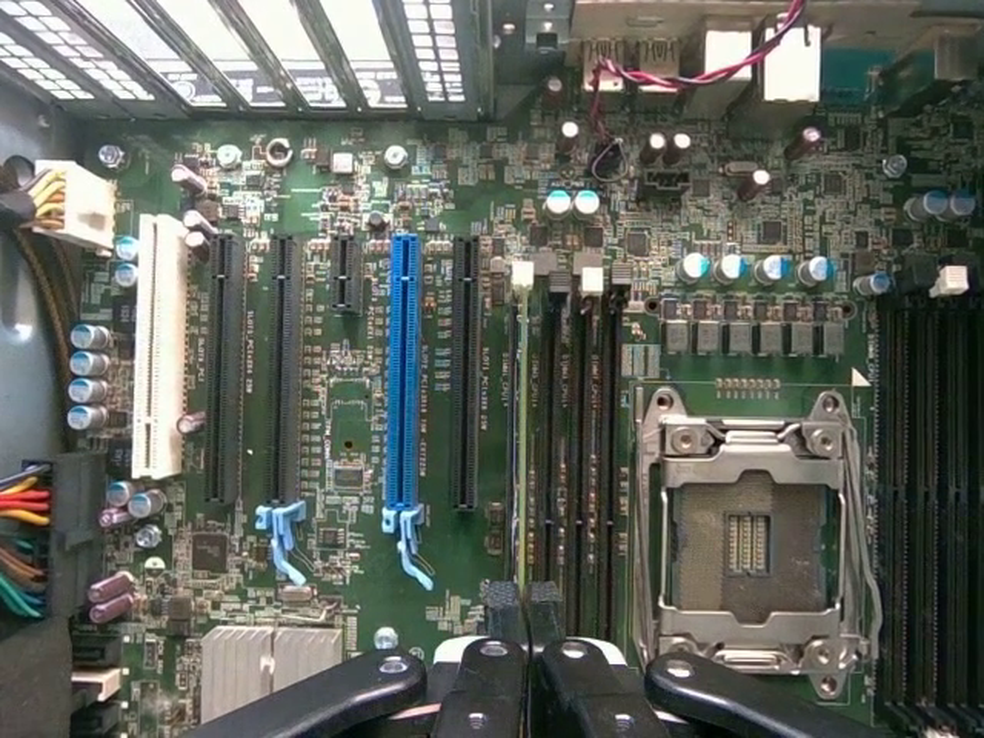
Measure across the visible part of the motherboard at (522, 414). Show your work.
True size ~ 27.3 cm
Endpoints: (79, 424), (884, 406)
Size in pixels = sqrt((884 - 79)**2 + (424 - 406)**2) = 805 px
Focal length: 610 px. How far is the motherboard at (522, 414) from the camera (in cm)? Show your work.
Distance from the camera = focal length * true size / size in pixels = 610 * 27.3 / 805 = 20.7 cm
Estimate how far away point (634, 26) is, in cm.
18.4
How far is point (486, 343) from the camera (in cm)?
20.8
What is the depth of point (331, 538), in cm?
20.7
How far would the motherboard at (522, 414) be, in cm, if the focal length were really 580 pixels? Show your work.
Distance from the camera = focal length * true size / size in pixels = 580 * 27.3 / 805 = 19.7 cm
